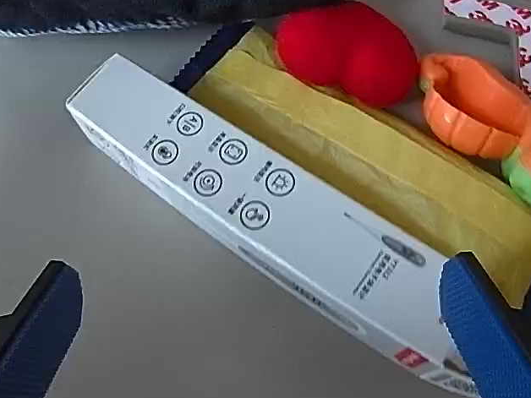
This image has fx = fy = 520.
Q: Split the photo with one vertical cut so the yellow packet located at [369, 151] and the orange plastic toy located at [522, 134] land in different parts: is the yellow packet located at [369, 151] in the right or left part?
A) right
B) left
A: B
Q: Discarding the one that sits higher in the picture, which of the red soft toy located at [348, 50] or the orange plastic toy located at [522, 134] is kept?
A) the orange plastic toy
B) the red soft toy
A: A
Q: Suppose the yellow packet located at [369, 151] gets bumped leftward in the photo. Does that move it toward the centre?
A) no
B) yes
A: B
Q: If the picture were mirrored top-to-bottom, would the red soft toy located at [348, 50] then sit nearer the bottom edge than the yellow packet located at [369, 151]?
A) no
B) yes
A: B
